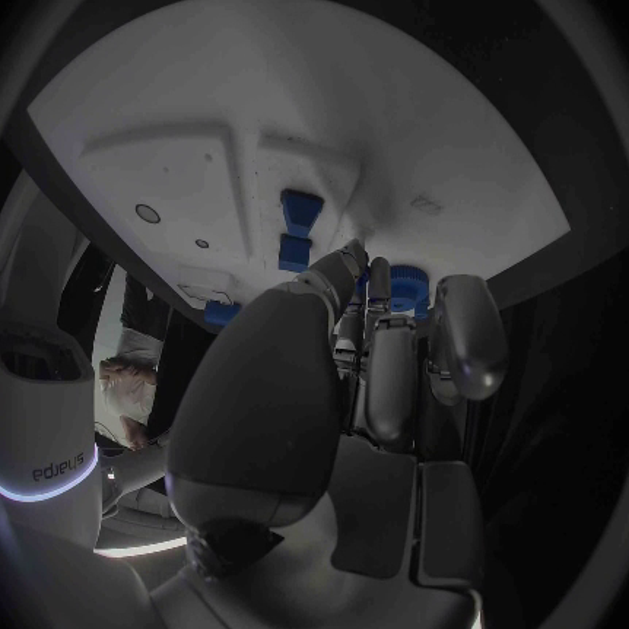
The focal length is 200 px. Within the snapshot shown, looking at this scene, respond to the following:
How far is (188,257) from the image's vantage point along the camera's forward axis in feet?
0.638

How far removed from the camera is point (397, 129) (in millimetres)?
71

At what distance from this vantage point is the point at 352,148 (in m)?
0.084

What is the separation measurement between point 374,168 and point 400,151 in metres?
0.016

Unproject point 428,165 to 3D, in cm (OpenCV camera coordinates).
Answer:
(5.9, -6.2, 8.3)

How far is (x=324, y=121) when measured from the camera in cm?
7.4

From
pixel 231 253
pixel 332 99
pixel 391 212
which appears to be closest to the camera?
pixel 332 99

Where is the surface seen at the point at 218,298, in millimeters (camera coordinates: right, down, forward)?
(-124, -17, 240)

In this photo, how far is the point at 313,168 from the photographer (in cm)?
8.8

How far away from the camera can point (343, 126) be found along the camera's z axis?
75 millimetres

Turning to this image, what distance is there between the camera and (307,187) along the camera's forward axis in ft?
0.324

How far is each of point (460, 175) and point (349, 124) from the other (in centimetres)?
6.4

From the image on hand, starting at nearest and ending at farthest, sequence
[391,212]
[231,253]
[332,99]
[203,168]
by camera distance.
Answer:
[332,99], [203,168], [391,212], [231,253]

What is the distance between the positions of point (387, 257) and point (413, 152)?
0.085 meters

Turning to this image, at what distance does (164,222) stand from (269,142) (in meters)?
0.110

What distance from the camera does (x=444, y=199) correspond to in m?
0.097

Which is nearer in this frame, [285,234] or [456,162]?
[456,162]

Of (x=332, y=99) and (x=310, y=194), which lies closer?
(x=332, y=99)

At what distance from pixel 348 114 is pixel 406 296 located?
13.7 cm

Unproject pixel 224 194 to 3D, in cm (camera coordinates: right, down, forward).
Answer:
(-5.5, -5.9, 10.6)

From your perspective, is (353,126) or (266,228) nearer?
(353,126)

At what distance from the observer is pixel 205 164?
86mm

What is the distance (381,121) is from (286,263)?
0.300ft
